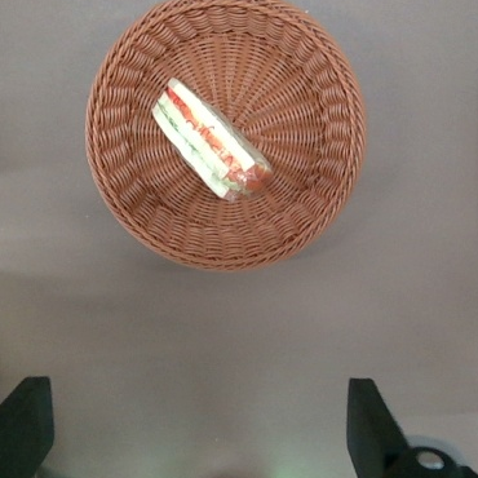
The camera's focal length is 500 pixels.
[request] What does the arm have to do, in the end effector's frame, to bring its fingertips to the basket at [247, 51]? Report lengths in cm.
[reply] Right: 2.1 centimetres, up: 17.5 centimetres, forward: 41.0 centimetres
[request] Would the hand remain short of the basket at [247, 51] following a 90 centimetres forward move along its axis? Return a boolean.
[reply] False
